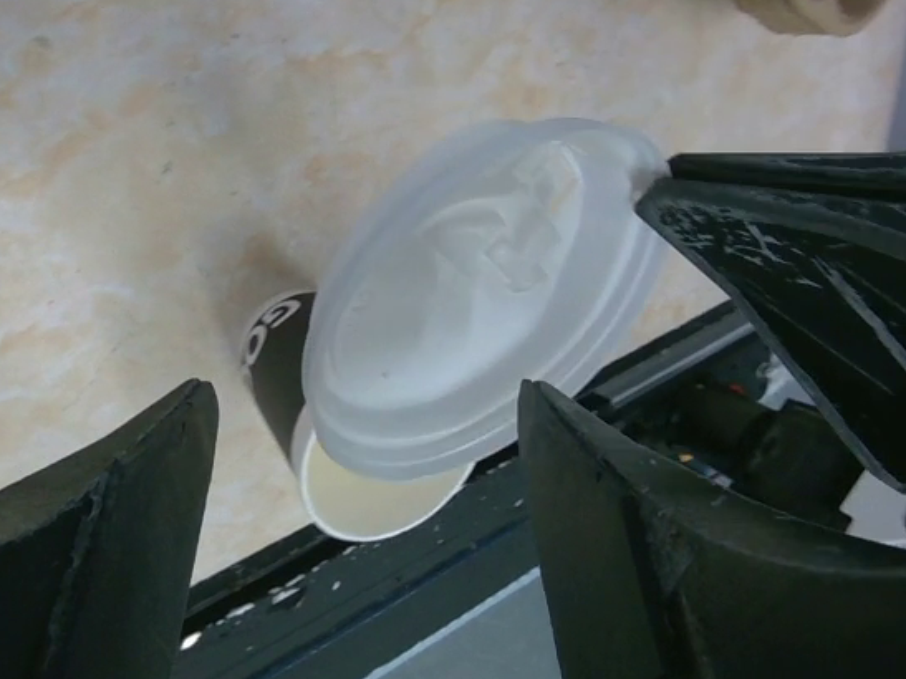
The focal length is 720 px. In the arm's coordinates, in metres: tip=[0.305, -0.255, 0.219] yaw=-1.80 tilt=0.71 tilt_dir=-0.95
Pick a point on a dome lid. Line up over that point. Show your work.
Dome lid: at (479, 300)
Going straight down, the gripper lands at: (351, 382)
Error right in the picture ≈ 0.033 m
Error up in the picture ≈ 0.014 m
Picture right, in the arm's axes = (cos(yaw), sin(yaw)) = (cos(-1.80), sin(-1.80)) = (-0.227, -0.974)
Picture up, in the arm's axes = (-sin(yaw), cos(yaw)) = (0.974, -0.227)
Move = error right · picture right + error up · picture up = 0.033 · (-0.227, -0.974) + 0.014 · (0.974, -0.227) = (0.006, -0.035) m
Goal = tip + move = (0.305, -0.255) + (0.006, -0.035) = (0.311, -0.290) m
Length of the move = √(0.006² + (-0.035)²) = 0.036 m
Lined up before moving (within 0.02 m)? 0.036 ≥ 0.02, so no
